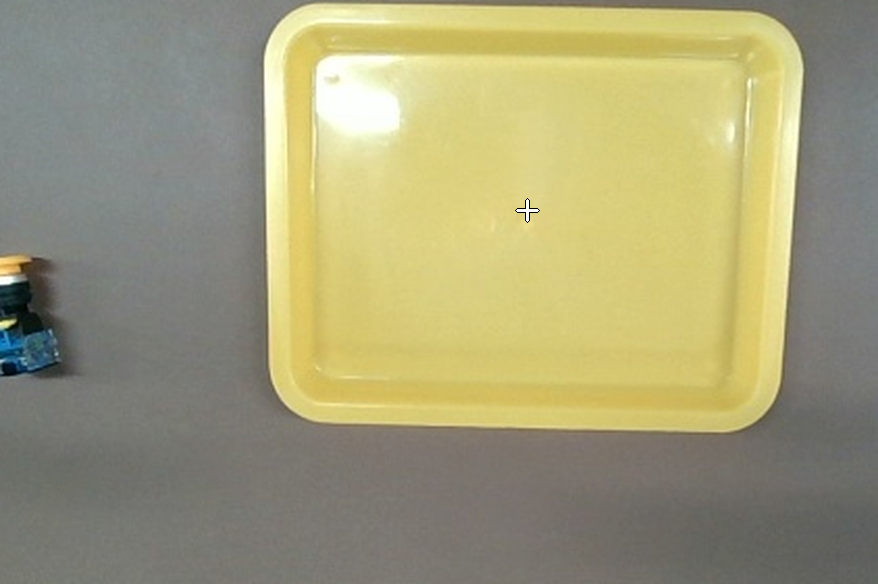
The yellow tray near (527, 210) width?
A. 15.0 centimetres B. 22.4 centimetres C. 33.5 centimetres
C
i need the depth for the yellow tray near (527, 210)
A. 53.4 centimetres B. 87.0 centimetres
A
